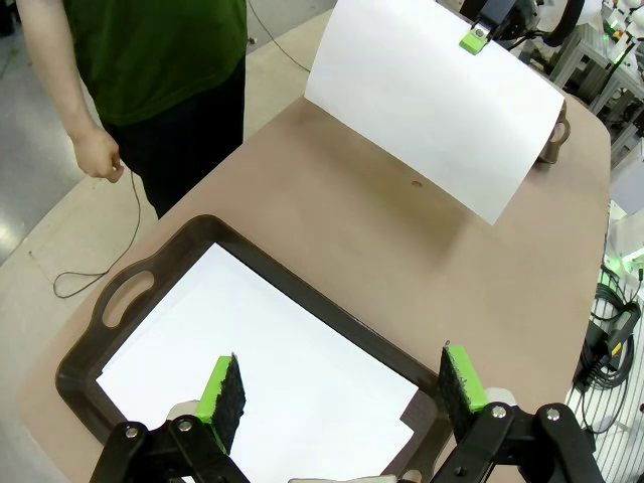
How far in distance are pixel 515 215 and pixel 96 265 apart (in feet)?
4.718

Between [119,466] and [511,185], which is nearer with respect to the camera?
[119,466]

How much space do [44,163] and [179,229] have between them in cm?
165.8

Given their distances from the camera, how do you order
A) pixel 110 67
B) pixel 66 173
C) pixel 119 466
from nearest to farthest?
1. pixel 119 466
2. pixel 110 67
3. pixel 66 173

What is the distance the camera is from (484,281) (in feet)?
1.526

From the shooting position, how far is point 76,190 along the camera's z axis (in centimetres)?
140.9

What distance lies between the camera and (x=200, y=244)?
1.398 ft

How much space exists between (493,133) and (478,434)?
0.337 m

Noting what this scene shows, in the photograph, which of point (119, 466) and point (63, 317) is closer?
point (119, 466)

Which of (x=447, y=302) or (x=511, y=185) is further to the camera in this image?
(x=447, y=302)

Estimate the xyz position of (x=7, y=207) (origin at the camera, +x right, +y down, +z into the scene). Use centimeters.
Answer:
(-154.7, -18.7, 131.9)

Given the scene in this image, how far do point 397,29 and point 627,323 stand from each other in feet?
2.410

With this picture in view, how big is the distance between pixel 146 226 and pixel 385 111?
126.1 cm

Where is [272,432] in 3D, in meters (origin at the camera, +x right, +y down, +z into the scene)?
(-0.050, 0.197, 0.348)

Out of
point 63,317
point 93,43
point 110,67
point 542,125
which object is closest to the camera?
point 542,125

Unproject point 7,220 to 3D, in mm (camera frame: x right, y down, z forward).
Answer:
(-1509, -120, 1291)

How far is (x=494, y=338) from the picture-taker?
1.412 ft

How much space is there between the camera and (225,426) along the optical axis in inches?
4.17

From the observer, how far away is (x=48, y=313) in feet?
3.815

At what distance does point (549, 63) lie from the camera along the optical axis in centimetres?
212.0

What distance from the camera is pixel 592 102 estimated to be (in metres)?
1.609

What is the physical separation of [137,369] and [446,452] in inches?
14.43

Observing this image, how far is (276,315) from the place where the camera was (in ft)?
1.332
